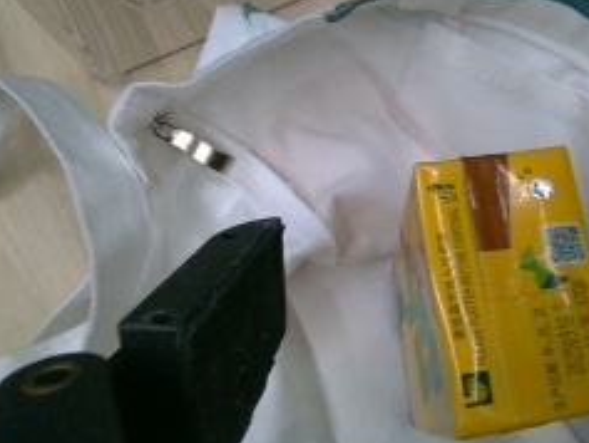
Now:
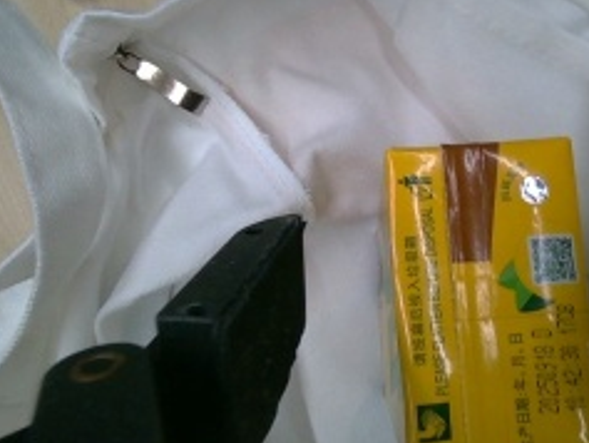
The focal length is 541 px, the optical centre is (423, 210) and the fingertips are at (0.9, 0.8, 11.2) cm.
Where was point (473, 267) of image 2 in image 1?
[496, 254]
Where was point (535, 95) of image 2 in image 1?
[527, 134]
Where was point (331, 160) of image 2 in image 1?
[349, 203]
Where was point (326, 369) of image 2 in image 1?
[353, 406]
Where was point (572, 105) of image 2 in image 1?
[560, 139]
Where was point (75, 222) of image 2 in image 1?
[123, 269]
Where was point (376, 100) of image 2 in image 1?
[384, 150]
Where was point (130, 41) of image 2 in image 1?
[165, 111]
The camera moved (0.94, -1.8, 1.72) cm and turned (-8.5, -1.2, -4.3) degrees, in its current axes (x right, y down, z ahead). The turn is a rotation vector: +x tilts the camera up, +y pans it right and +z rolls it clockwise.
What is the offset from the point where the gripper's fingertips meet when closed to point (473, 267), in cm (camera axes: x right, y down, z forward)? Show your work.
In image 1: (496, 254)
Lens distortion: small
Without the rotation = (496, 254) rotated by (8.5, 1.2, 4.3) degrees = (507, 179)
Shift in y = 179 - 267 = -88 px
Pixels from centre = 179 - 210 = -31 px
Depth = (focal length · move down - pixels from centre · move ahead) / shift = (541 · (-1.8) - (-31) · 1.72) / (-88) = (-973.8 - (-53.32)) / (-88) = -920.48 / (-88) = 10.5 cm
Right of the camera = (x - centre x) · depth / focal length = (473 - 423) · 10.5 / 541 = 1.0 cm
Down from the camera = (y - centre y) · depth / focal length = (267 - 210) · 10.5 / 541 = 1.1 cm
From the fingertips = (right, down, depth) - fingertips = (1.0, 1.1, 10.5) - (0.9, 0.8, 11.2) = (0.1, 0.3, -0.7) cm
Between the fingers? yes
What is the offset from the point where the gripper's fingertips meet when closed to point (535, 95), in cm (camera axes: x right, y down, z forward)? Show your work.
In image 1: (527, 134)
Lens distortion: small
Without the rotation = (527, 134) rotated by (8.5, 1.2, 4.3) degrees = (551, 58)
Shift in y = 58 - 95 = -37 px
Pixels from centre = 58 - 210 = -152 px
Depth = (focal length · move down - pixels from centre · move ahead) / shift = (541 · (-1.8) - (-152) · 1.72) / (-37) = (-973.8 - (-261.44)) / (-37) = -712.36 / (-37) = 19.3 cm
Right of the camera = (x - centre x) · depth / focal length = (535 - 423) · 19.3 / 541 = 4.0 cm
Down from the camera = (y - centre y) · depth / focal length = (95 - 210) · 19.3 / 541 = -4.1 cm
From the fingertips = (right, down, depth) - fingertips = (4.0, -4.1, 19.3) - (0.9, 0.8, 11.2) = (3.1, -4.9, 8.1) cm
Between the fingers? no
